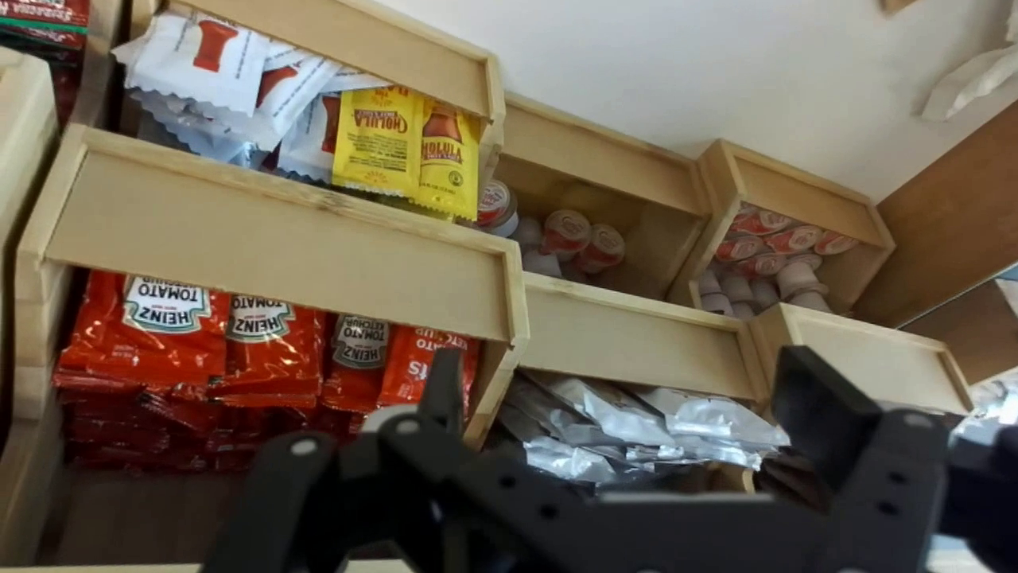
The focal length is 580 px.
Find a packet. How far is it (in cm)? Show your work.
Position in the image: (376, 165)
Opposite edges: (337, 134), (420, 143)
Apparent span = sqrt((420 - 337)^2 + (143 - 134)^2) = 83 px
True span: about 3.8 cm
Depth = focal length * true span / apparent span = 580 * 3.8 / 83 = 26.6 cm
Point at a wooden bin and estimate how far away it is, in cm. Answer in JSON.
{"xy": [751, 177], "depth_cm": 37.9}
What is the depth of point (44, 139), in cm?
17.4
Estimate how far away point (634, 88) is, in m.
0.344
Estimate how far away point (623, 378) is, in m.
0.273
